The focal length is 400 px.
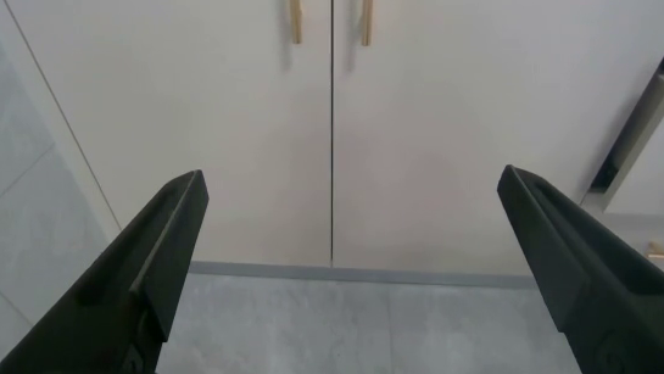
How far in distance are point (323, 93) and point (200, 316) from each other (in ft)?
1.79

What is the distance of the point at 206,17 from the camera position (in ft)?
1.51

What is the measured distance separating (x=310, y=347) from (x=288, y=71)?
20.46 inches

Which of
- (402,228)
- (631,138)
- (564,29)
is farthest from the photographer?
(402,228)

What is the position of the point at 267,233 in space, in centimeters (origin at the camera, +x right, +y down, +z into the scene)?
(-11.8, 8.4, 70.2)

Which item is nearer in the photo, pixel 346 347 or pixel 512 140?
pixel 512 140

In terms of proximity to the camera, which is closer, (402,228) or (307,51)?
(307,51)

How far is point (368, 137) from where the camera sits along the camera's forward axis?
55.7 cm

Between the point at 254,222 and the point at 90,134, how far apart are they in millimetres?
287

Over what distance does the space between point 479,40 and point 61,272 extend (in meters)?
0.70

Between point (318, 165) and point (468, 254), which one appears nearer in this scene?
point (318, 165)

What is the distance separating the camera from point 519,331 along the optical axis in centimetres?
76.6

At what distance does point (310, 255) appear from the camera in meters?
0.74

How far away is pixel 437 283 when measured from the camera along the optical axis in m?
0.85

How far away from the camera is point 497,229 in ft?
2.18

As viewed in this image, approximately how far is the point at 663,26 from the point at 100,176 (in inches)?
31.17

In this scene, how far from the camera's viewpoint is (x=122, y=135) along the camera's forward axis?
1.906ft

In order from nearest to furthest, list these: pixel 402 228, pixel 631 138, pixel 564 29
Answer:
pixel 564 29 < pixel 631 138 < pixel 402 228

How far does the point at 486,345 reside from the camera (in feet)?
2.45

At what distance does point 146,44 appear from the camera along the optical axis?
48.8 centimetres

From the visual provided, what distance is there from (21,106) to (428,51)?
553 millimetres

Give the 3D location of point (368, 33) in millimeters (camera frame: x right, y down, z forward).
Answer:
(39, -167, 435)

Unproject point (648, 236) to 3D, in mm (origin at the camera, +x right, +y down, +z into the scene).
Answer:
(533, 84, 660)
